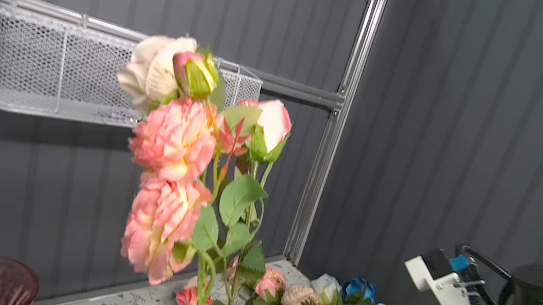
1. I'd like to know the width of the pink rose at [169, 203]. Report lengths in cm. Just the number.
4.4
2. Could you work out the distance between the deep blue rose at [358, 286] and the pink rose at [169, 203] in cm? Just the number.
59.1
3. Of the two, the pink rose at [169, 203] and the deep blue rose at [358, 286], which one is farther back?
deep blue rose
